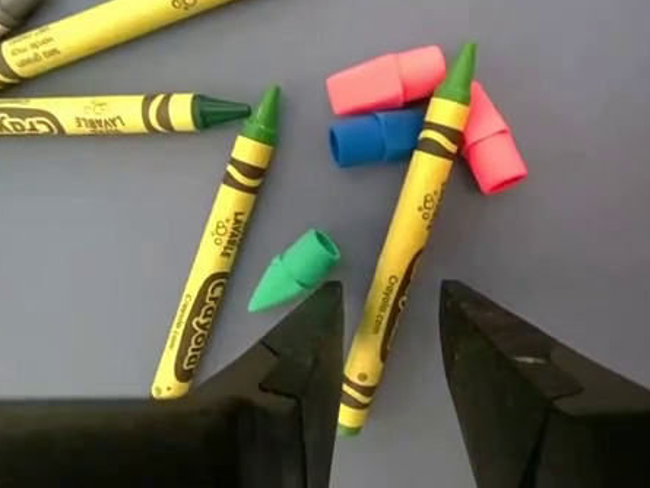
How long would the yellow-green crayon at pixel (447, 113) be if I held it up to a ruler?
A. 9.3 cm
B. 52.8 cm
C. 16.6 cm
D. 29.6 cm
A.

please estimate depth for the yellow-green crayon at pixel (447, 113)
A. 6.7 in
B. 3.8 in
B.

